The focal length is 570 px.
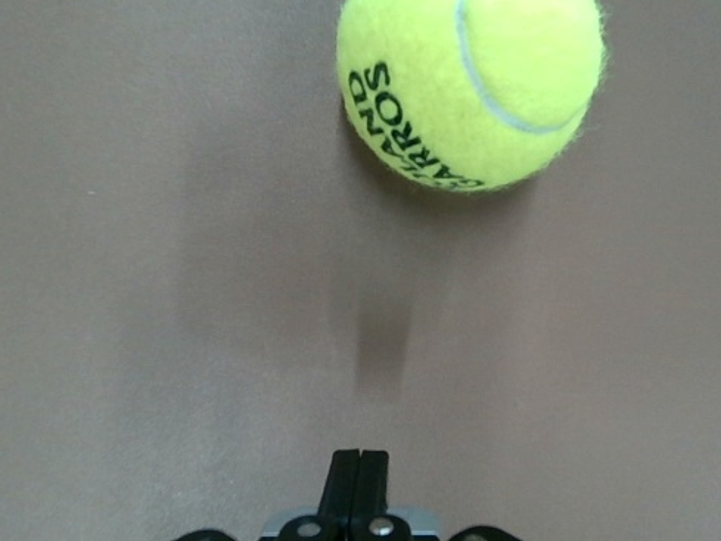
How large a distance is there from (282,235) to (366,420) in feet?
0.227

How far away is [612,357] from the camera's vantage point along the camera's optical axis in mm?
202

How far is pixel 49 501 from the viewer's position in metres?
0.188

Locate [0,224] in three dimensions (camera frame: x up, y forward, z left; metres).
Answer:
(0.013, 0.174, 0.106)

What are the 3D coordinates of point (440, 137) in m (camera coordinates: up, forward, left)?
(0.031, 0.133, -0.019)

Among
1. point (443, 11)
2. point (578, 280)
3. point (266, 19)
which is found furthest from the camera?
point (578, 280)

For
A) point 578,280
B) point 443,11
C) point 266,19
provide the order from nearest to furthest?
point 443,11
point 266,19
point 578,280

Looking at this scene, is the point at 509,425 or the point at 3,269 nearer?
the point at 3,269

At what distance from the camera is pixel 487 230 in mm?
190

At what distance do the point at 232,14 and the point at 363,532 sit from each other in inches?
5.77

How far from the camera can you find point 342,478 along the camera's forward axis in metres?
0.144

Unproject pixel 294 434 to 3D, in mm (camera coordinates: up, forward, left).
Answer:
(-55, 194, 22)

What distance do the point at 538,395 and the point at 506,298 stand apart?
3.9 cm

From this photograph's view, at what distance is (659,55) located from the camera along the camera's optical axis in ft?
0.615

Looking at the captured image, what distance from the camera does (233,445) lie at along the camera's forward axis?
0.630ft

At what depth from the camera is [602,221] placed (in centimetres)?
19.4

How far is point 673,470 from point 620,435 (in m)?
0.029

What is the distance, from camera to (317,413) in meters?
0.193

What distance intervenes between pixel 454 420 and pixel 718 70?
0.154 metres

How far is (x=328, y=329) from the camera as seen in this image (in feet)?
0.622

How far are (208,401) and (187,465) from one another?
2.3cm

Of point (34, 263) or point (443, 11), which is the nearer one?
point (443, 11)

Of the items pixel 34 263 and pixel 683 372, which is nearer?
pixel 34 263
